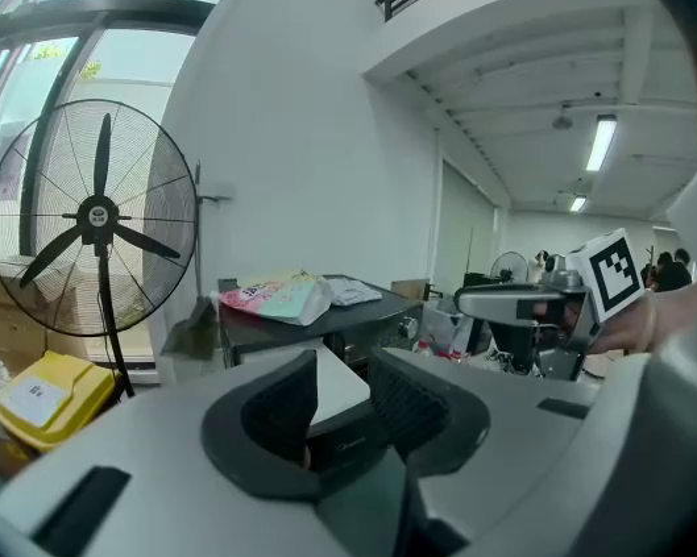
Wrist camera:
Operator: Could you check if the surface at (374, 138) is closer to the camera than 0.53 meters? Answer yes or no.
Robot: No.
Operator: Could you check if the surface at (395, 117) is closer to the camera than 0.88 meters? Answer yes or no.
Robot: No.
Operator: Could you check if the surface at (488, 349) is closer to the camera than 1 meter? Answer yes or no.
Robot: No.
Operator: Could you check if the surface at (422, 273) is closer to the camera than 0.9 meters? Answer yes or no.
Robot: No.
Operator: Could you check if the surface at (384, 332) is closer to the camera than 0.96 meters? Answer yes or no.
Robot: Yes.
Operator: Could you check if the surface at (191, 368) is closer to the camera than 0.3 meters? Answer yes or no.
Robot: No.
